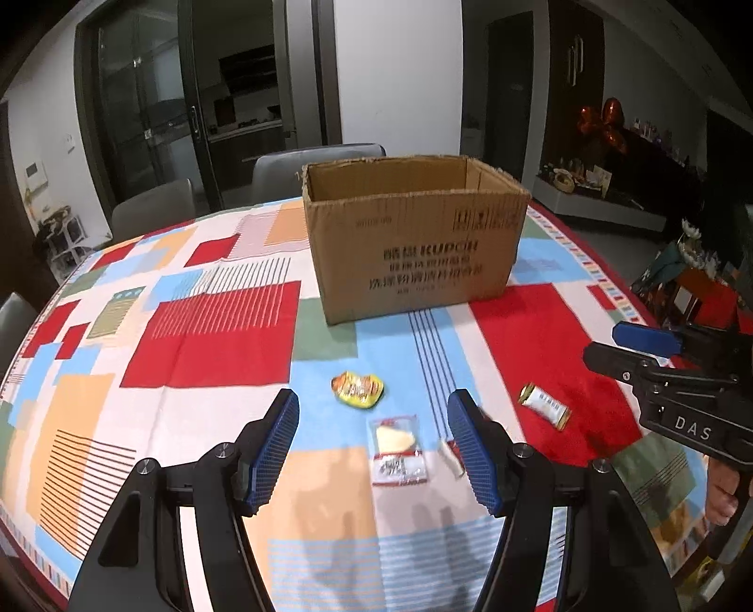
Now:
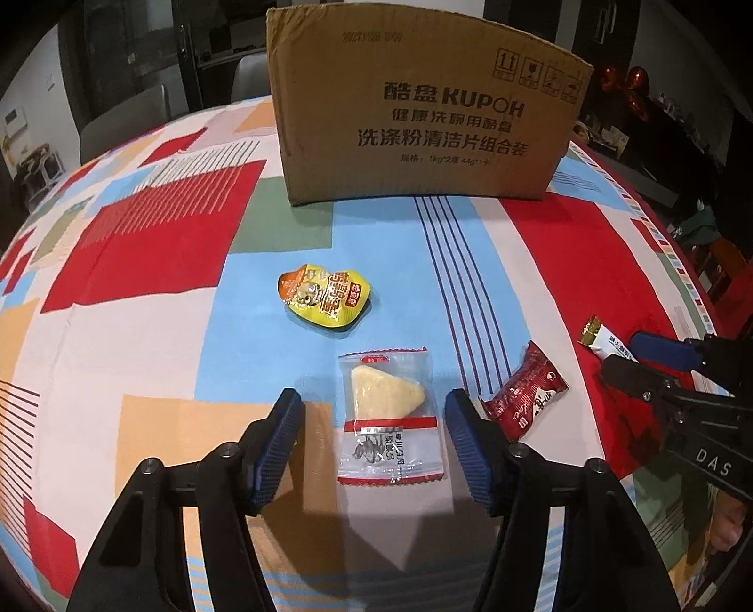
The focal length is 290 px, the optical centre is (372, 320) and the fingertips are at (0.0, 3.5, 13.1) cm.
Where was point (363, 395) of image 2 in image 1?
[383, 441]
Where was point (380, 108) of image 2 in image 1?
[382, 265]
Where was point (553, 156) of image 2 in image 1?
[504, 266]
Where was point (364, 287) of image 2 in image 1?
[380, 384]
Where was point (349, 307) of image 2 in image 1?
[372, 395]
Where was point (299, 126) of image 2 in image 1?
[332, 281]
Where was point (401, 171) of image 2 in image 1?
[398, 299]
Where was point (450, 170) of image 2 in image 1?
[431, 293]
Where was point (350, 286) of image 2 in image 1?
[372, 384]
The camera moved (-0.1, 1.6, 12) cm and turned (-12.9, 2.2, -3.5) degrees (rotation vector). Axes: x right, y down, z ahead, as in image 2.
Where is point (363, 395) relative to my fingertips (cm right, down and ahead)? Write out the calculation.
In image 1: (383, 441)
Lens distortion: too large to triangulate
Estimated depth ≈ 12.1 cm
Right of the camera = (x - centre x) × depth / focal length = (363 - 372) × 12.1 / 290 = -0.4 cm
Down from the camera = (y - centre y) × depth / focal length = (395 - 320) × 12.1 / 290 = 3.1 cm
Offset = (right, down, depth) - fingertips = (-0.4, 3.1, 12.1) - (0.0, 3.5, 13.1) = (-0.4, -0.4, -1.0) cm
Would closing now pinch that exact spot? yes
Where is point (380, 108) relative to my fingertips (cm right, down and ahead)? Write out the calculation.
In image 1: (382, 265)
Lens distortion: too large to triangulate
Estimated depth ≈ 14.5 cm
Right of the camera ≈ 0.5 cm
Down from the camera ≈ -13.1 cm
Offset = (right, down, depth) - fingertips = (0.5, -13.1, 14.5) - (0.0, 3.5, 13.1) = (0.5, -16.6, 1.4) cm
Would closing now pinch that exact spot? no
